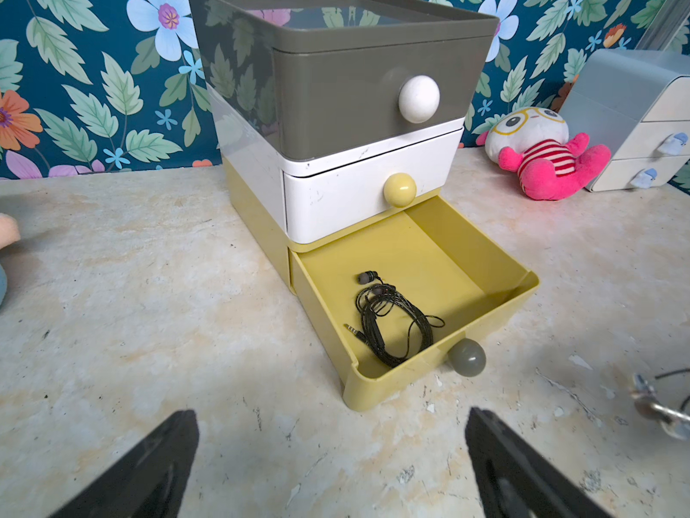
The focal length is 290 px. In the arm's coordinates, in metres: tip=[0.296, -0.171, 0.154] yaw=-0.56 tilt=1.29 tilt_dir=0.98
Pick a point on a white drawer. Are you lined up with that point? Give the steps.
White drawer: pixel (329, 200)
Where the gripper would land if lowered vertically: (321, 510)
Error right in the picture ≈ -0.004 m
Error up in the picture ≈ 0.168 m
Picture right, in the arm's axes = (cos(yaw), sin(yaw)) = (cos(-0.56), sin(-0.56)) = (0.847, -0.531)
Picture up, in the arm's axes = (-sin(yaw), cos(yaw)) = (0.531, 0.847)
Move = error right × picture right + error up × picture up = -0.004 × (0.847, -0.531) + 0.168 × (0.531, 0.847) = (0.086, 0.144) m
New position = tip + move = (0.296, -0.171) + (0.086, 0.144) = (0.382, -0.027) m
Distance to move = √(0.086² + 0.144²) = 0.168 m
Lined up (within 0.02 m)? 0.168 ≥ 0.02, so no
